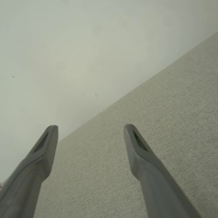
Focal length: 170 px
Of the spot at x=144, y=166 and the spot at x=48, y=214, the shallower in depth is the spot at x=144, y=166.
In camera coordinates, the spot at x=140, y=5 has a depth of 0.511 m.
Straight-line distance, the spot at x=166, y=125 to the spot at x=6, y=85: 0.591 m.
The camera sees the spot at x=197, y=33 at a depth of 0.546 m.
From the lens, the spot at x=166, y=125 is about 0.263 m away.
